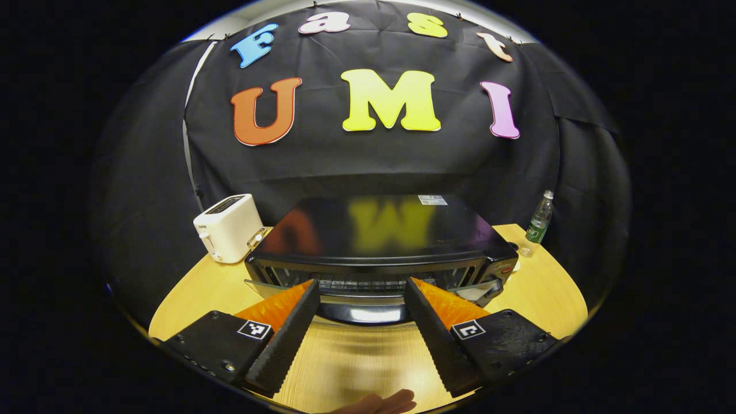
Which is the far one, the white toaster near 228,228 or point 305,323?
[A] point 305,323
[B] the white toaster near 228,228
[B]
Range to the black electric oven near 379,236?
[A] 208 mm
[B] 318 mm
[A]
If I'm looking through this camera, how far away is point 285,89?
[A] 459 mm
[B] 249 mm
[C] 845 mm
[A]
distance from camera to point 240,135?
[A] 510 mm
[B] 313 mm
[A]
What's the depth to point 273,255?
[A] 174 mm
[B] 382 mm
[A]
